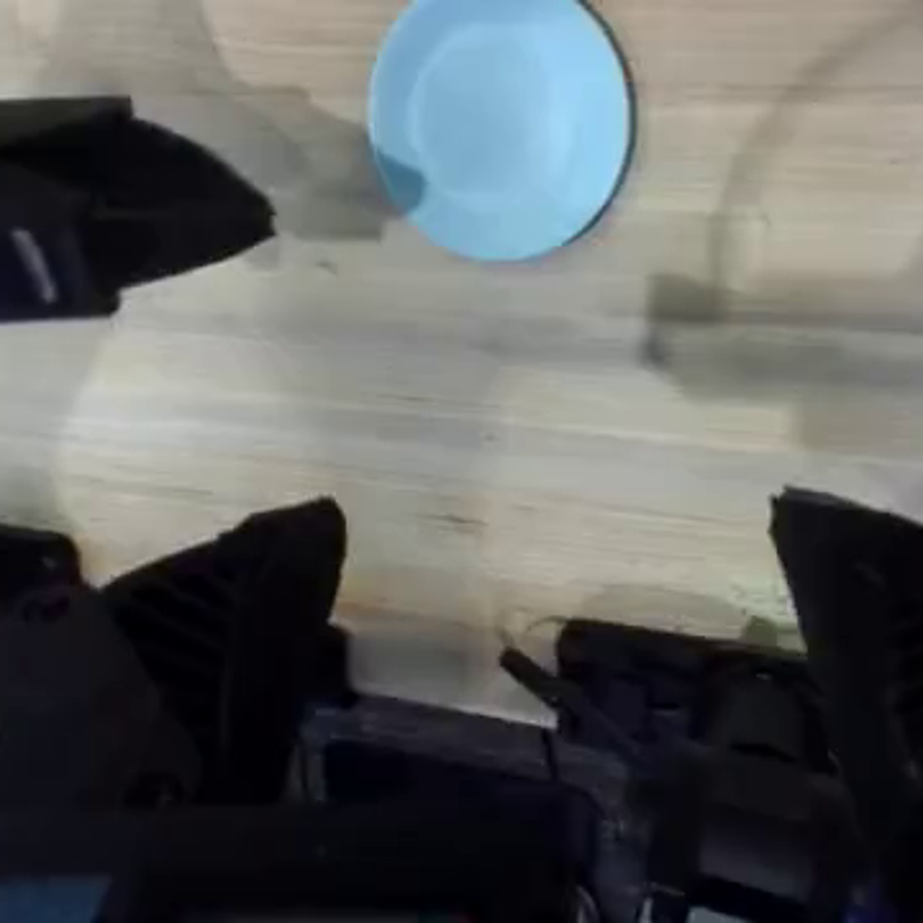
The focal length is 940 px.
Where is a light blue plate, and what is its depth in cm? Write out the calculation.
Location: (498, 80)
Opposite edges: (370, 130), (631, 130)
Apparent size = 631 - 370 = 261 px
Actual size: about 11.5 cm
Distance from the camera = focal length * actual size / apparent size = 940 * 11.5 / 261 = 41.4 cm
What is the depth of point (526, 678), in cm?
46.7
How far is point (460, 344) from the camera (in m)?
0.44
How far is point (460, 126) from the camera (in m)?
0.40
